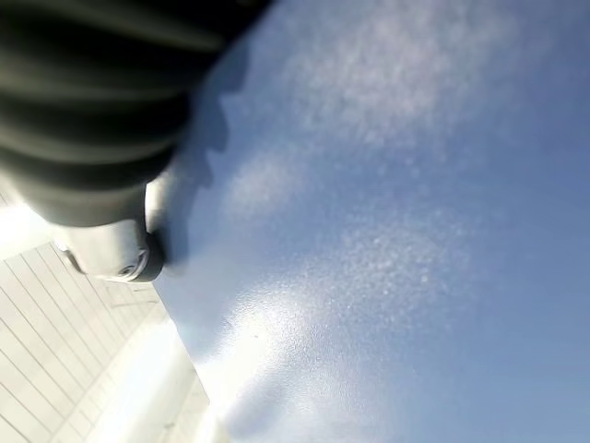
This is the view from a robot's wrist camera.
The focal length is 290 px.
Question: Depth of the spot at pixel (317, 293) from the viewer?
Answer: Around 9.2cm.

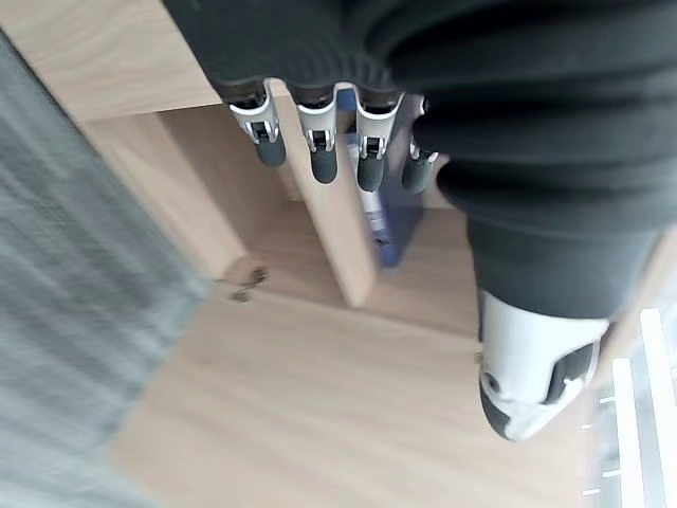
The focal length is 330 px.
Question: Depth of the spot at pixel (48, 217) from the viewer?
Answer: Around 53.6cm.

